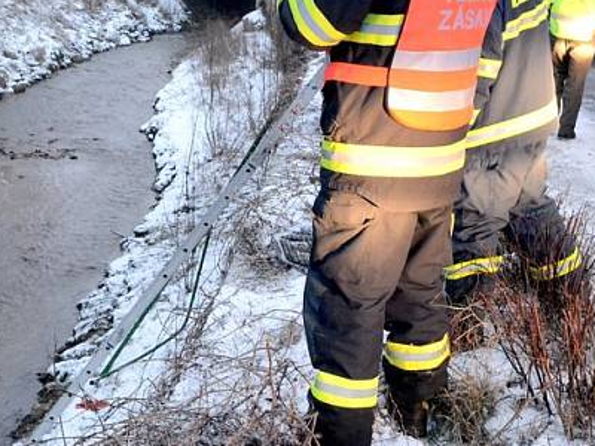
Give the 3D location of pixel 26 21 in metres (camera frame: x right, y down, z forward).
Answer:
(-7.52, -5.58, 21.36)

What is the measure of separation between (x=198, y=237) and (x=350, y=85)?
2264 millimetres

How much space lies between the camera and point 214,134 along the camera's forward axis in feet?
34.4

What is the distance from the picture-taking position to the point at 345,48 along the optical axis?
2365 millimetres

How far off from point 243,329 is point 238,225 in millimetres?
1390

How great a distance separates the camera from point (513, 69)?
3.34 m

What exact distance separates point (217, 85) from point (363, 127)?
10.9m

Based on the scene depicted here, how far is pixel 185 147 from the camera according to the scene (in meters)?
11.9

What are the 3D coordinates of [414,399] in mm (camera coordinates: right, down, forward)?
(407, 614, 2790)

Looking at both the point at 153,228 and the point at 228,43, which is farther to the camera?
the point at 228,43

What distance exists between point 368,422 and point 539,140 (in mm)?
1550

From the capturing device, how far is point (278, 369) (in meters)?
2.72

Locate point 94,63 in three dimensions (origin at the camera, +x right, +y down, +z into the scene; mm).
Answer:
(-5528, -4354, 21085)

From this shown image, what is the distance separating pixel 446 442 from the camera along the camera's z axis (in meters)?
2.87

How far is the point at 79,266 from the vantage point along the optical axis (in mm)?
8786

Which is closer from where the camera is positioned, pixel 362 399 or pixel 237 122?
pixel 362 399

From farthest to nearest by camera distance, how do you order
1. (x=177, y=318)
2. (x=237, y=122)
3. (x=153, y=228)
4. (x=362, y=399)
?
(x=237, y=122) > (x=153, y=228) > (x=177, y=318) > (x=362, y=399)

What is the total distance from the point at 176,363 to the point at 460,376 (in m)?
1.19

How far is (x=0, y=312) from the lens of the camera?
7726mm

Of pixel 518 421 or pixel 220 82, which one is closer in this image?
pixel 518 421

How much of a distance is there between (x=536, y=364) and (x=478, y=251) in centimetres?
53

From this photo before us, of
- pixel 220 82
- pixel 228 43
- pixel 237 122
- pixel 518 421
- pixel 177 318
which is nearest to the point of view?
pixel 518 421

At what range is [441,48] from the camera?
2.33m
